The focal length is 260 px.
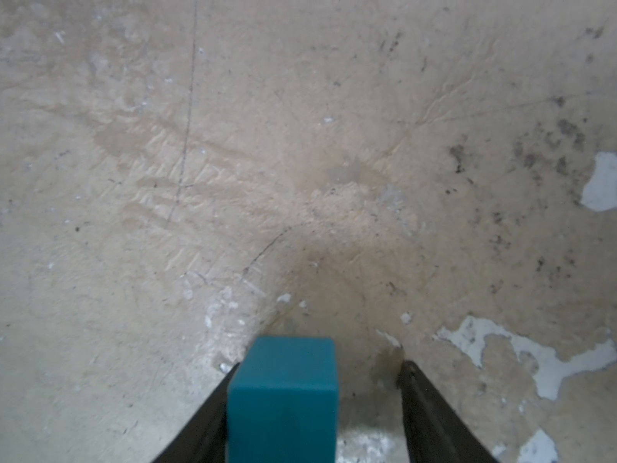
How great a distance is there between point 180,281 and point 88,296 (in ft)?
0.115

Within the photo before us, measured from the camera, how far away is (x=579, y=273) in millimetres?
92

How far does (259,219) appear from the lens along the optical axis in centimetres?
9.8

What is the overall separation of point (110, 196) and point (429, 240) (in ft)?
0.391

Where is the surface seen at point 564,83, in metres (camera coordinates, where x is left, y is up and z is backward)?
(-0.095, 0.051, -0.090)

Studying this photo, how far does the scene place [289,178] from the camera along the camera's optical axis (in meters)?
0.097

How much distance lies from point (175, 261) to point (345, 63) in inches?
3.65

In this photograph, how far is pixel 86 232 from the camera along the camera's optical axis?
0.334ft

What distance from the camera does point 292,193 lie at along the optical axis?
97mm

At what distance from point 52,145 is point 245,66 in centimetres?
7.6

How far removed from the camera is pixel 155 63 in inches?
3.87

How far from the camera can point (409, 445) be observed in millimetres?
82

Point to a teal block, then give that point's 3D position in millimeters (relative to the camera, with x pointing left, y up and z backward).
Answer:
(283, 396), at (7, -42, -71)

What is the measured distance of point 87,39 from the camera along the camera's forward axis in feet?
0.326

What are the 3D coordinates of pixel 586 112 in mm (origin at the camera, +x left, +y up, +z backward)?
(-103, 41, -90)
